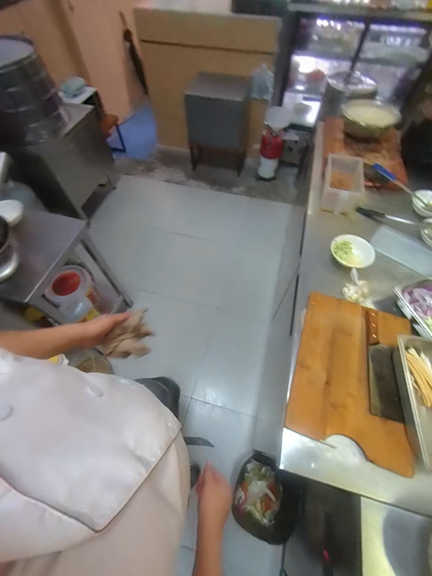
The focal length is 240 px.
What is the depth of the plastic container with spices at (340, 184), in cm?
111.5
